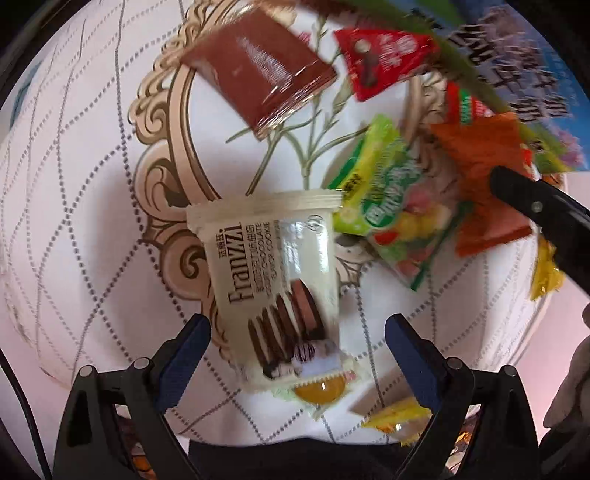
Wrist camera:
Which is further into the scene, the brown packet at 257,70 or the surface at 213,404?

the surface at 213,404

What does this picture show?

A robot gripper is over a patterned white surface scattered with colourful wrapped snacks and sweets.

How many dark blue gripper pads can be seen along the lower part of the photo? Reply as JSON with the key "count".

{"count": 2}

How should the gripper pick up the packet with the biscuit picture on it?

Grip it gently by its sealed edge so the contents don't get crushed.

